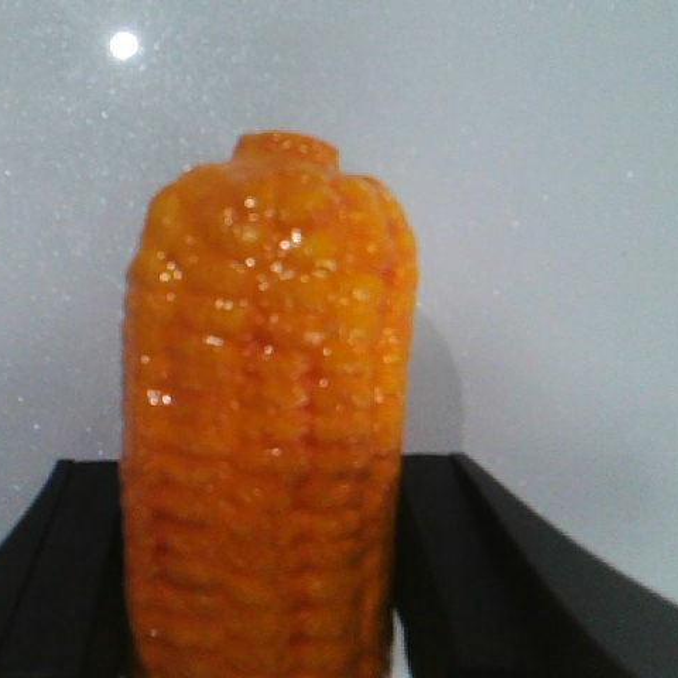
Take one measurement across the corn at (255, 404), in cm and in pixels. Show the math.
Real size ≈ 3.9 cm
Edge pixels: (124, 402), (404, 408)
Size in the image = √((404 - 124)² + (408 - 402)²) = 280 px
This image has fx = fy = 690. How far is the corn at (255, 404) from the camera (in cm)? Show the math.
Distance from the camera = focal length · real size / size in the image = 690 · 3.9 / 280 = 9.6 cm
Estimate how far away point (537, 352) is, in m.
0.131
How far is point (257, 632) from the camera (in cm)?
8.9
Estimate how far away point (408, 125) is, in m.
0.137
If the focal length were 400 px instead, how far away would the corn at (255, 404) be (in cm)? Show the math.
Distance from the camera = focal length · real size / size in the image = 400 · 3.9 / 280 = 5.6 cm
